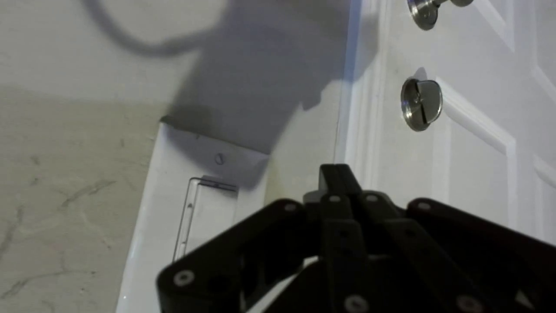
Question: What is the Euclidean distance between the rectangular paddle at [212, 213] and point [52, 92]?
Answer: 0.103 m

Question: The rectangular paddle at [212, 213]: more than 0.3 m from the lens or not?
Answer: No

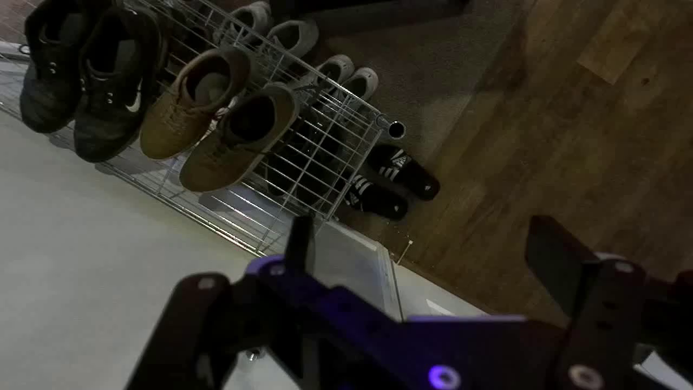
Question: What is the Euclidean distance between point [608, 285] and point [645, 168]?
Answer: 1.597 m

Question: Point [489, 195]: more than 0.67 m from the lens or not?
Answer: Yes

